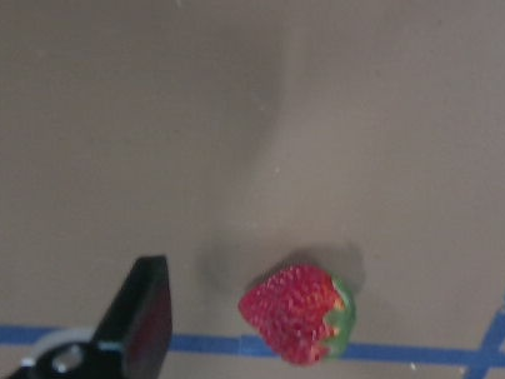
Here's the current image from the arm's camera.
The width of the small red strawberry is 3 centimetres.
The small red strawberry lies at roughly 20 centimetres from the camera.
